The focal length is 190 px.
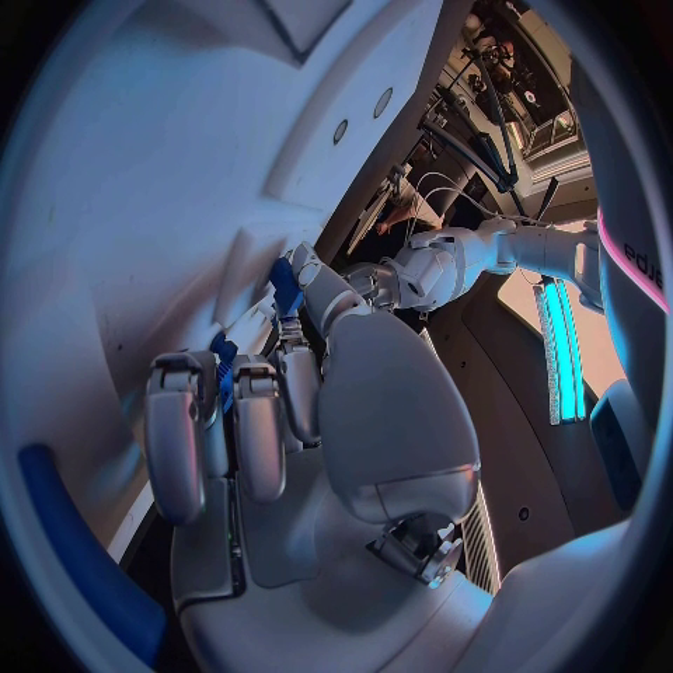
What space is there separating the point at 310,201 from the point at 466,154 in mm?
631

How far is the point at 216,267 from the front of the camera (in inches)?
3.08

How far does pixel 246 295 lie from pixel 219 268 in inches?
1.18

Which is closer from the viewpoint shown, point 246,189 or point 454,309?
point 246,189

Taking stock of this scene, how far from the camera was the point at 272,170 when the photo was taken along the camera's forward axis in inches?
2.86

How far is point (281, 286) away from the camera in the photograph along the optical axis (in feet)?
0.394

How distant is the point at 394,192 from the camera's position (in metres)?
1.299

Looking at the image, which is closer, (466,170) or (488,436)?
(466,170)

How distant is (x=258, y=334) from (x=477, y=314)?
264.0cm

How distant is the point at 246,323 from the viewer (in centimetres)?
16.6

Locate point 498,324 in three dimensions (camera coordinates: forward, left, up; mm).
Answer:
(1601, -1860, 111)

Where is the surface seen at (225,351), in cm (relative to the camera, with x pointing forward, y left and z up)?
(11.8, 7.3, -0.8)

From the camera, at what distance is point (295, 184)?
0.081 m

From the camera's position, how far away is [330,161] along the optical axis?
9.8 centimetres

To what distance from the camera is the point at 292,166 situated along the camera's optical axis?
0.072 meters

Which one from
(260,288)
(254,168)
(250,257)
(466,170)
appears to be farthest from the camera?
(466,170)

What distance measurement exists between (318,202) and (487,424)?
2.009 m

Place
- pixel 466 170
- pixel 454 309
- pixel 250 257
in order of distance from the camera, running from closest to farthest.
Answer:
1. pixel 250 257
2. pixel 466 170
3. pixel 454 309

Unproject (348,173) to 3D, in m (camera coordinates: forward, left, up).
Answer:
(0.151, -0.016, 0.123)

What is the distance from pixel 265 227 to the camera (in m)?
0.092

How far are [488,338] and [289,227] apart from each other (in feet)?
7.811

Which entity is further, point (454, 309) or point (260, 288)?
point (454, 309)
